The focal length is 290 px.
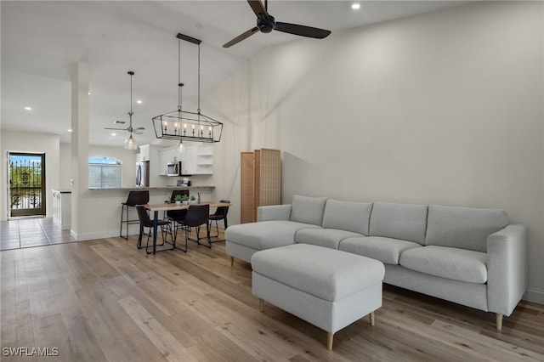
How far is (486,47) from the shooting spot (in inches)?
125

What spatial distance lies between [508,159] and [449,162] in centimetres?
55

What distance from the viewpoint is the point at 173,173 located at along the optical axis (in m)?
8.71

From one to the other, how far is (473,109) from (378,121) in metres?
1.13

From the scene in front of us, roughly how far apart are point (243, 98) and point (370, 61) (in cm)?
305

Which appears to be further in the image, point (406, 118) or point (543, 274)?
point (406, 118)

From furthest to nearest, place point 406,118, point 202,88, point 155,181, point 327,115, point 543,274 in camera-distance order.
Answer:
point 155,181 > point 202,88 > point 327,115 > point 406,118 > point 543,274

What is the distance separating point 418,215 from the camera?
3402 mm

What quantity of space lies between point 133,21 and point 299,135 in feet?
10.7

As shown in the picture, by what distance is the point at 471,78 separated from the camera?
329 centimetres

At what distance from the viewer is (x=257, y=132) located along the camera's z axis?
6.06 meters

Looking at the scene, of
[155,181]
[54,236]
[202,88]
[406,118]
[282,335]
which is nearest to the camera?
[282,335]

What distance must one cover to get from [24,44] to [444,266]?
6.63m

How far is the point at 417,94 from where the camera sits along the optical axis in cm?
371

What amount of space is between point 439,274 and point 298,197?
254 centimetres

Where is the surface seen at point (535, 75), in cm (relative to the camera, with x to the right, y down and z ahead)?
(267, -107, 291)

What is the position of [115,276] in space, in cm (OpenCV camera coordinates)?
(-193, 118, 354)

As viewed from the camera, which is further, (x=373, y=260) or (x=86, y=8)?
(x=86, y=8)

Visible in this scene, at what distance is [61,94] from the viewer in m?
6.61

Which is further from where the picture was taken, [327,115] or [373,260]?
[327,115]

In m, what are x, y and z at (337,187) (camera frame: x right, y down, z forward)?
(1.06, 0.10, 4.62)

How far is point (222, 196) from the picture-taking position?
695cm

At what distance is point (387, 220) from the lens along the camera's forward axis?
11.8 feet
